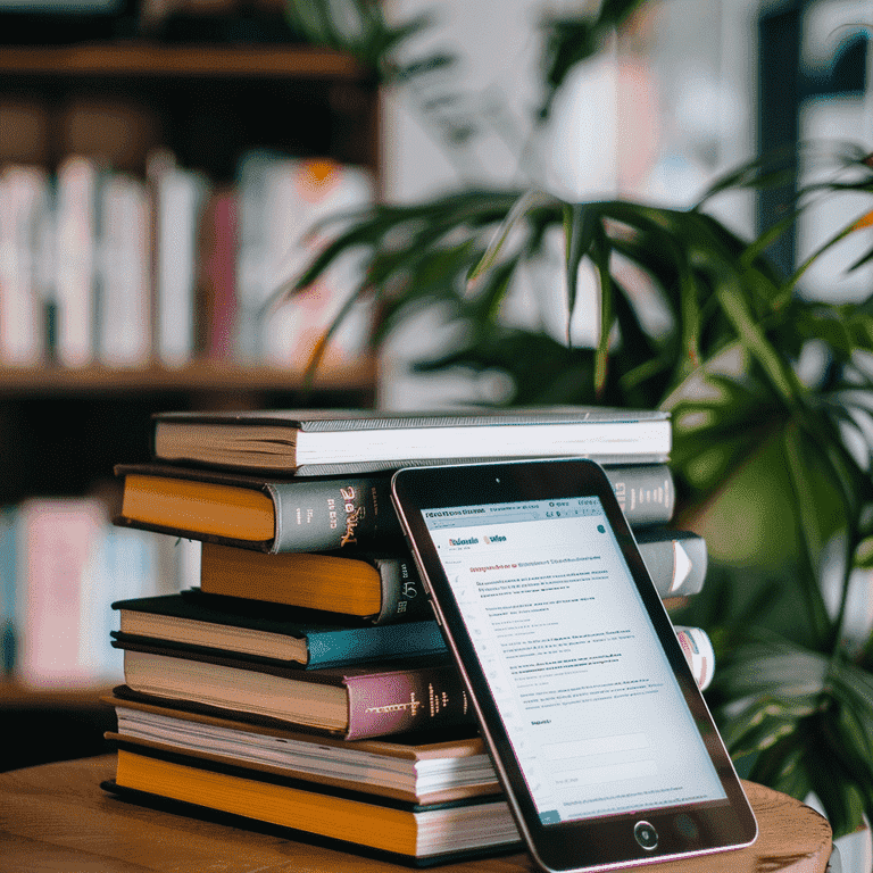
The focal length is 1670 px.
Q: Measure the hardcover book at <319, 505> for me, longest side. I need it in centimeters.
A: around 25.9 centimetres
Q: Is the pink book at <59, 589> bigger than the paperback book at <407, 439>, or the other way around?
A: the paperback book
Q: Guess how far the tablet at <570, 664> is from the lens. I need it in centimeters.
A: around 77.0 centimetres
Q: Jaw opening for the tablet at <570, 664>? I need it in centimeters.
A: around 11.3 centimetres
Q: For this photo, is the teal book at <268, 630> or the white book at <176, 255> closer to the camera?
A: the teal book
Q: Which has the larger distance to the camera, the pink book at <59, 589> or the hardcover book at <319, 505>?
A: the pink book
